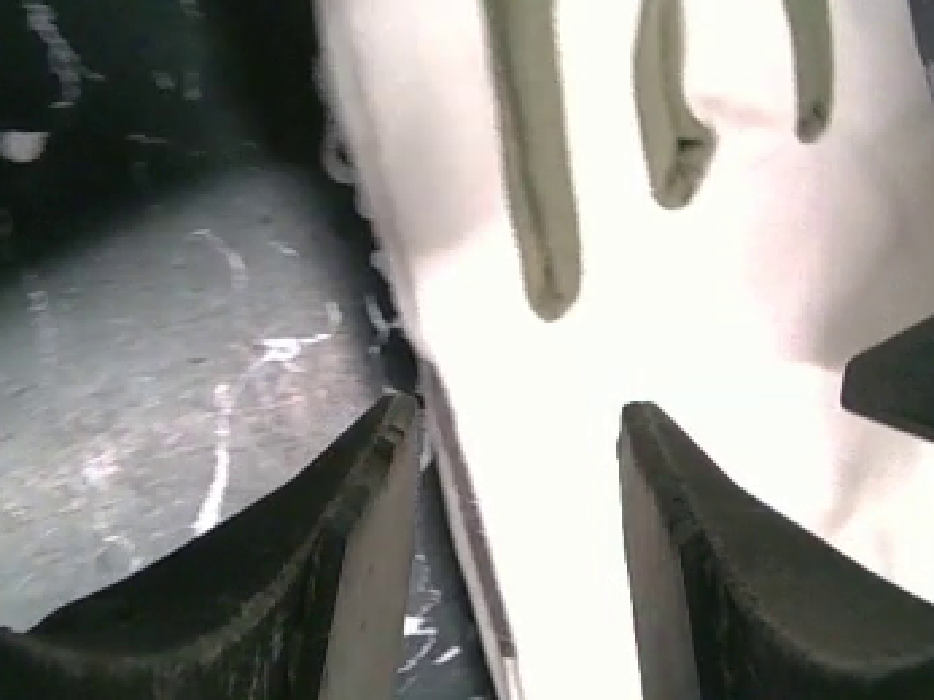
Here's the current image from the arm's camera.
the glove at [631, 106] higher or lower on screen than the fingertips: Higher.
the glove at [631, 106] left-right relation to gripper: Right.
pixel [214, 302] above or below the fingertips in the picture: Above.
